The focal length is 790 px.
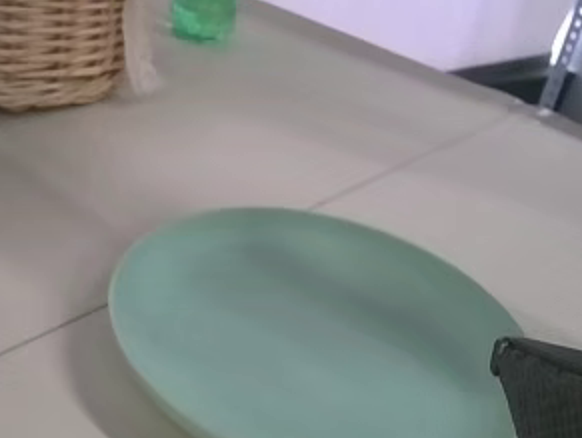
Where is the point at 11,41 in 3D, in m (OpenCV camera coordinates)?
(-0.187, -0.121, 0.519)

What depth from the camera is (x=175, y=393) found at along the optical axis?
0.314 m

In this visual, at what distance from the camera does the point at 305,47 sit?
0.812 metres

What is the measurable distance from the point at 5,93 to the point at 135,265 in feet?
0.712

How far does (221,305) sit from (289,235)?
0.276 feet

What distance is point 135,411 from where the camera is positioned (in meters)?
0.310

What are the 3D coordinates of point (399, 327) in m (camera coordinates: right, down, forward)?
(0.052, 0.054, 0.399)

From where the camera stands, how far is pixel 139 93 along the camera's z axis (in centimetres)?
60.0

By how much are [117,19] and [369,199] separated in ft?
0.696

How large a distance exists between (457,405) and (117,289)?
159 mm

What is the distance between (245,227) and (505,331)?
0.147 meters

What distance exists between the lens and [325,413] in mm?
328

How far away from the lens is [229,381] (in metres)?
0.331

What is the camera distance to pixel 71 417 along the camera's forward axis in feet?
0.982

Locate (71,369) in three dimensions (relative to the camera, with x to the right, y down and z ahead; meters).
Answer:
(-0.093, 0.064, 0.323)

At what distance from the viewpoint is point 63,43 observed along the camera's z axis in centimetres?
53.3

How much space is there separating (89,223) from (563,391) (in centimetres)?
36.6

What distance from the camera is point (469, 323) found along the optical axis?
40.3 centimetres
